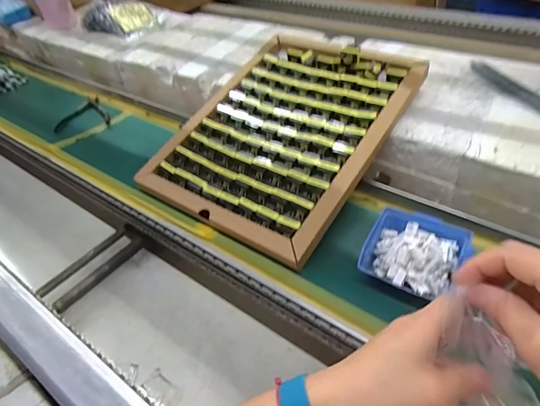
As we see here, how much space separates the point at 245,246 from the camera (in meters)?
0.470

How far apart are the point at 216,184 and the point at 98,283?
24.3 cm

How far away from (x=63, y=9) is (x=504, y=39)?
1.210 metres

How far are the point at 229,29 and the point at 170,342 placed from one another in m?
0.750

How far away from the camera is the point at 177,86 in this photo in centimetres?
80.1

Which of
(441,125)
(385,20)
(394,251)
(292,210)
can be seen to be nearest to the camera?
(394,251)

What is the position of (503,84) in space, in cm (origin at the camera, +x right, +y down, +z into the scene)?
(36.2, -18.4, 58.9)

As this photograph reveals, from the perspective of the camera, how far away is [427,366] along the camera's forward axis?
0.251 m

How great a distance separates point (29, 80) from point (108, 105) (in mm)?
347

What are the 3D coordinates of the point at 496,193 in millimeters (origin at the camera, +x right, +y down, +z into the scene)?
(295, -13, 494)

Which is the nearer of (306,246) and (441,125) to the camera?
(306,246)

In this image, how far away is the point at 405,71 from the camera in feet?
1.905

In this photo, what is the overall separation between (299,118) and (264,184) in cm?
12.4

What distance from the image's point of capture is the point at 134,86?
899mm

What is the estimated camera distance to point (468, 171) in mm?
506

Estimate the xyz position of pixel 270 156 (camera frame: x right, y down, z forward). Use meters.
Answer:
(0.001, -0.068, 0.553)

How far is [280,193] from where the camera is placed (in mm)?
490

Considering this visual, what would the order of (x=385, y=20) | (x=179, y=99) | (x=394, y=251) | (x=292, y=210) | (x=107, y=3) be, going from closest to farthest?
(x=394, y=251) < (x=292, y=210) < (x=179, y=99) < (x=107, y=3) < (x=385, y=20)

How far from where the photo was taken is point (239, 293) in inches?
19.37

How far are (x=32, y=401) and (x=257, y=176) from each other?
0.511m

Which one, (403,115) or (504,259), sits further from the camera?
(403,115)

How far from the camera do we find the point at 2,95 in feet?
3.112

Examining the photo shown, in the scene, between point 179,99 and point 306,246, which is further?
point 179,99
